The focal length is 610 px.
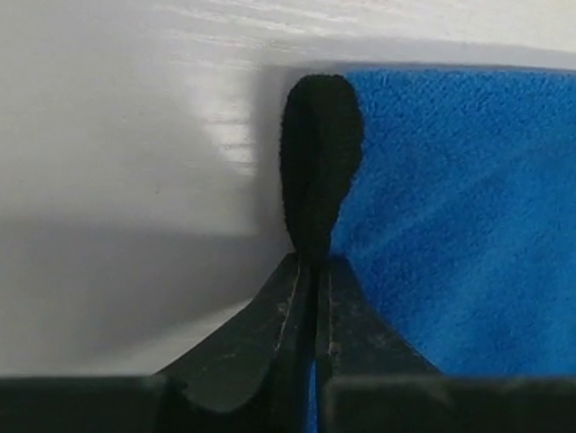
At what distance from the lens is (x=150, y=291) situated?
13.6 centimetres

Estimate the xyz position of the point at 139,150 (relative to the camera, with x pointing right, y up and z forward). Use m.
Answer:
(-0.029, 0.013, 0.122)

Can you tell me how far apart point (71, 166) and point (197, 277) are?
0.124 feet

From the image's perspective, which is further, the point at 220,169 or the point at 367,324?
the point at 220,169

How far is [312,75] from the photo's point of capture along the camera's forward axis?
127 millimetres

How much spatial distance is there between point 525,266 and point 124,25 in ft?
0.408

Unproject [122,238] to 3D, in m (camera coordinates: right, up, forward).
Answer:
(-0.034, -0.004, 0.128)

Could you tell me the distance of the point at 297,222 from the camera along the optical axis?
0.138 meters

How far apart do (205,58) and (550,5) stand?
90 mm

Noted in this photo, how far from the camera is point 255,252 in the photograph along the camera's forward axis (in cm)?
14.3

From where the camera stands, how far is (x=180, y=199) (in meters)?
0.130

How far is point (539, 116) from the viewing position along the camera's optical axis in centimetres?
15.1

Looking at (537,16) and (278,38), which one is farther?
(537,16)

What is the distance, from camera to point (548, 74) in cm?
15.2

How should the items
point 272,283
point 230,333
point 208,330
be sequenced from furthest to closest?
1. point 208,330
2. point 272,283
3. point 230,333

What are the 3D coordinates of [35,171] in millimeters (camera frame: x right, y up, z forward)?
(-46, 8, 115)

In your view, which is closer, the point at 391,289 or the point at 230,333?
the point at 230,333

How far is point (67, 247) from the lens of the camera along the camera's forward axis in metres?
0.124

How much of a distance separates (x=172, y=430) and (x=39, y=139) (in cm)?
8.7

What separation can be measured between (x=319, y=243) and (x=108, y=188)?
4.6 cm

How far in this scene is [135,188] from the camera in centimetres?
12.5

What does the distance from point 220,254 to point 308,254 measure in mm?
20

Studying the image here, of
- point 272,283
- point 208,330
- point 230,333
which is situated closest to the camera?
point 230,333
